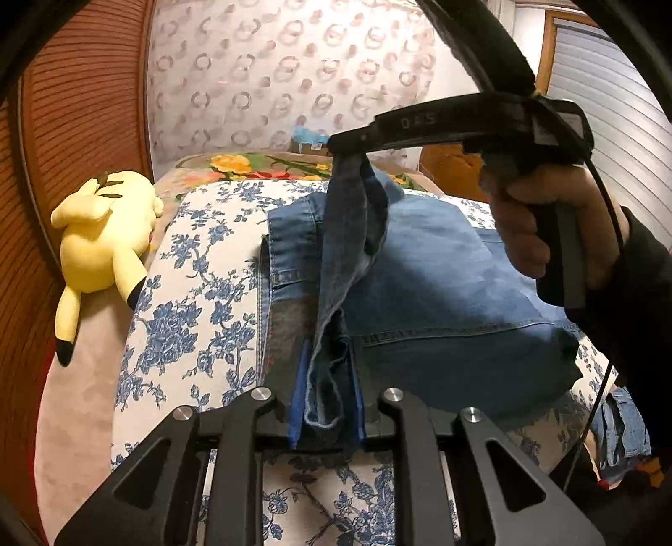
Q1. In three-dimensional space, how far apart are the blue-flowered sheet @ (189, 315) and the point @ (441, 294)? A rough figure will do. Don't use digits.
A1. two hundred two millimetres

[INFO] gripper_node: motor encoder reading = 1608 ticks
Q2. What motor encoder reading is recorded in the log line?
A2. The recorded motor encoder reading is 1608 ticks.

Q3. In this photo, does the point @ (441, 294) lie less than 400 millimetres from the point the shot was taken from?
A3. yep

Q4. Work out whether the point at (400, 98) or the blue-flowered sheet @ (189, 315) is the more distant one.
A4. the point at (400, 98)

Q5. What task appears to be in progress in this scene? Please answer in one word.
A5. Folding

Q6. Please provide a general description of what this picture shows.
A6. A hand operates a black gripper device that holds up part of a blue denim garment above a surface covered with blue-and-white floral fabric, with a yellow plush toy to the left.

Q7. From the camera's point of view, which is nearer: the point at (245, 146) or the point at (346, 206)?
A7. the point at (346, 206)

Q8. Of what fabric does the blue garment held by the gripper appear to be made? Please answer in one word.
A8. Denim

